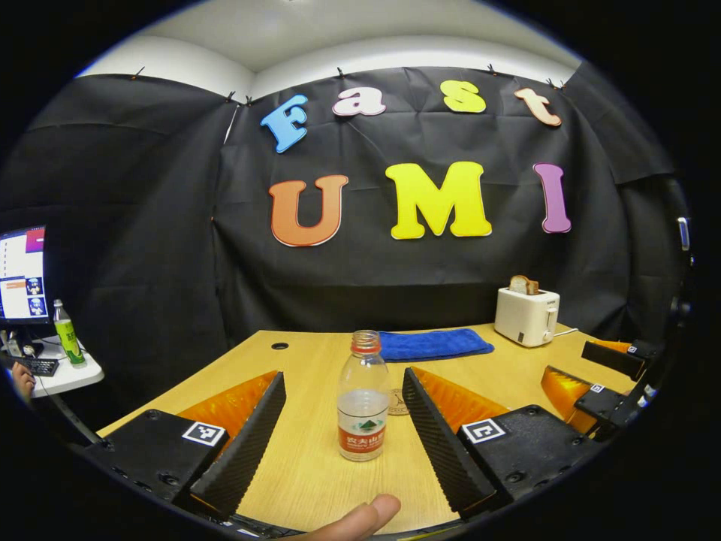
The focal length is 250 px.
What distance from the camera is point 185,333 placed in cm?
63.0

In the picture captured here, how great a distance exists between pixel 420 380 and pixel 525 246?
0.76m

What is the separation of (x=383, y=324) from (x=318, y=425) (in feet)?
1.64

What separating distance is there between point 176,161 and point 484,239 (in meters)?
1.13

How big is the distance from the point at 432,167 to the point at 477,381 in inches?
28.27

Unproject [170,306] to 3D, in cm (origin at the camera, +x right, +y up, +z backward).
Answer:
(-62.5, -13.6, -59.5)

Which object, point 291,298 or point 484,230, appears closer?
point 484,230

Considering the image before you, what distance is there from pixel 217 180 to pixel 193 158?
160mm

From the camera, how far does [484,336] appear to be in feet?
2.05

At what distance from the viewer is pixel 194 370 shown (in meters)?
0.63

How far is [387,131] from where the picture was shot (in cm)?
73.5

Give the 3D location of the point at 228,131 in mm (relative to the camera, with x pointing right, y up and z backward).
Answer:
(-595, 737, -792)

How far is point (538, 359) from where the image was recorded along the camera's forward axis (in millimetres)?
424

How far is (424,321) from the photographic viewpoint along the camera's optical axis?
0.75m

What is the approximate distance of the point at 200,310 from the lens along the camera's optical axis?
698 mm

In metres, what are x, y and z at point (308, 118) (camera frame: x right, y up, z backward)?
(-0.208, 0.729, -0.792)

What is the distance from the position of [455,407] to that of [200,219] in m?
0.94

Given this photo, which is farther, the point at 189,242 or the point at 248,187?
the point at 248,187

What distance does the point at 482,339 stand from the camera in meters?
0.56

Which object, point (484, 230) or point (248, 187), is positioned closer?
point (484, 230)

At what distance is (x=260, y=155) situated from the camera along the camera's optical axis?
2.623 feet
